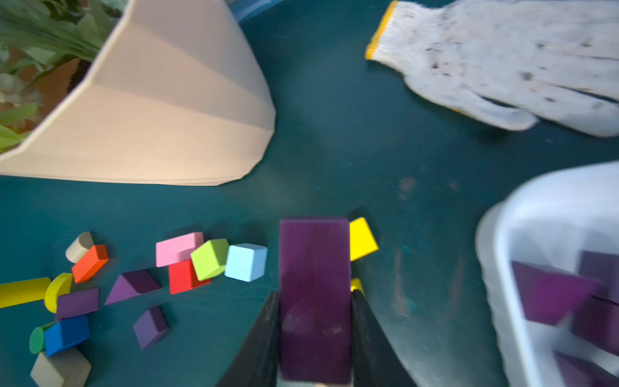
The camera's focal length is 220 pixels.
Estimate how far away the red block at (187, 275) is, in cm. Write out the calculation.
Real size ≈ 3.0 cm
Opposite edges: (183, 261), (191, 289)
Size in pixels = √((191 − 183)² + (289 − 261)²) = 29 px
Depth = focal length × real size ÷ size in pixels = 220 × 3.0 ÷ 29 = 22.8 cm
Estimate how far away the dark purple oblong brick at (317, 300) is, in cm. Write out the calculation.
Real size ≈ 2.7 cm
Opposite edges: (280, 301), (351, 300)
Size in pixels = √((351 − 280)² + (301 − 300)²) = 71 px
Depth = focal length × real size ÷ size in pixels = 220 × 2.7 ÷ 71 = 8.4 cm
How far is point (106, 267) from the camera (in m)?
0.32
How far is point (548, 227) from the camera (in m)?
0.18
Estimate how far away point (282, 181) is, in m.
0.26
